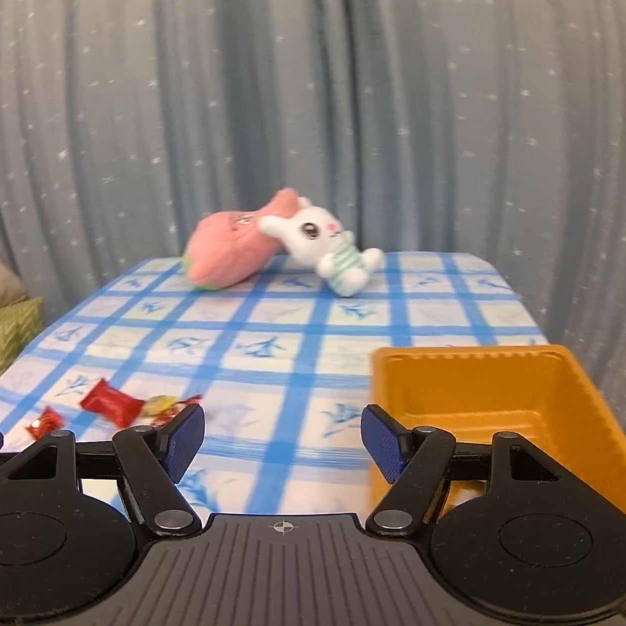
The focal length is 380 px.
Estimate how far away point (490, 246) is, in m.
0.746
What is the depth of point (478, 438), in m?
0.302
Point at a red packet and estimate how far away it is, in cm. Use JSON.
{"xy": [107, 401], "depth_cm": 36.1}
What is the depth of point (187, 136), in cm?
75.5
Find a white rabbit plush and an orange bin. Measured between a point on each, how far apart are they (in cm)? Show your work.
White rabbit plush: at (313, 236), depth: about 53.8 cm
Orange bin: at (535, 392), depth: about 30.7 cm
Gap in the image plane: about 28.4 cm
Depth gap = 53.8 - 30.7 = 23.1 cm
Straight-line distance = sqrt(gap in the image plane^2 + depth gap^2) = sqrt(28.4^2 + 23.1^2) = 36.6 cm
